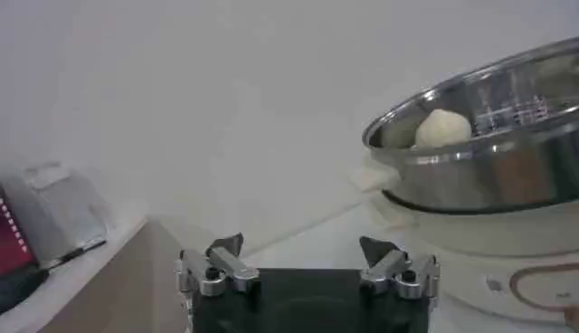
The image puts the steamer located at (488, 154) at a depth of 24.6cm.
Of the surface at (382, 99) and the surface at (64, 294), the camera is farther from the surface at (382, 99).
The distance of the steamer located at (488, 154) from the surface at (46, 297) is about 63.5cm.
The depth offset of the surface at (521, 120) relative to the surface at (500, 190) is 17.1cm.
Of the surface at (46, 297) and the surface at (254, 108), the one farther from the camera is the surface at (254, 108).
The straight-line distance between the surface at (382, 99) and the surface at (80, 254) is 71.7cm.
